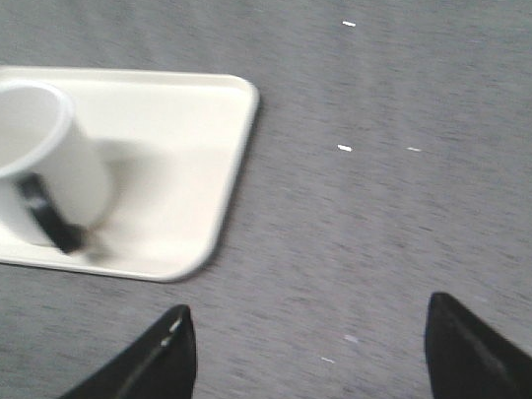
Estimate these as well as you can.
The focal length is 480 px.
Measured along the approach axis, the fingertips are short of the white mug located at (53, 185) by 219 mm.
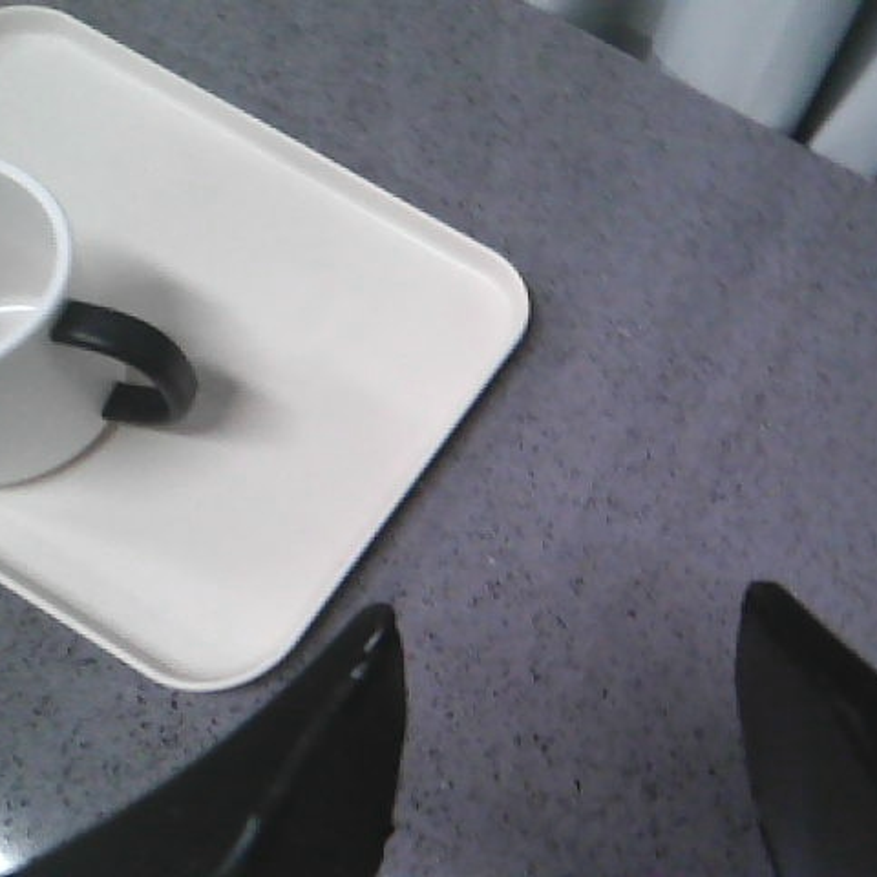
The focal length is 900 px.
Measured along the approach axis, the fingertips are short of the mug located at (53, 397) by 184 mm.
